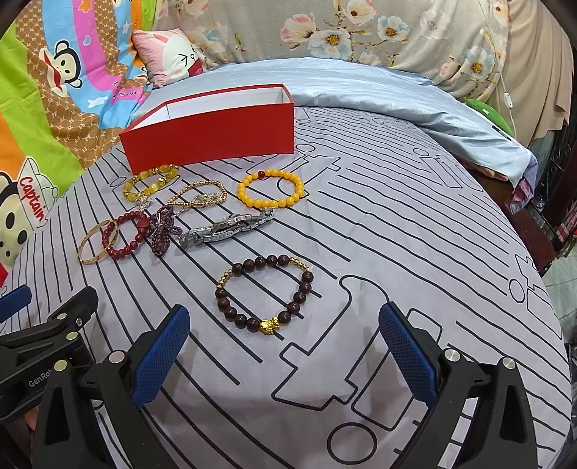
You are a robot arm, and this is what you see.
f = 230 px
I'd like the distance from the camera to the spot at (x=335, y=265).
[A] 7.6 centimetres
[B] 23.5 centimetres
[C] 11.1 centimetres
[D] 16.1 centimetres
D

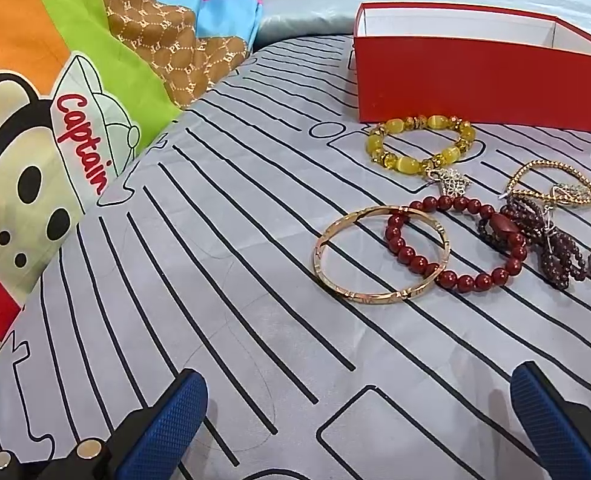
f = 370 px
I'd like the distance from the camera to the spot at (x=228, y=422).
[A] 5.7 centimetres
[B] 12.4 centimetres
B

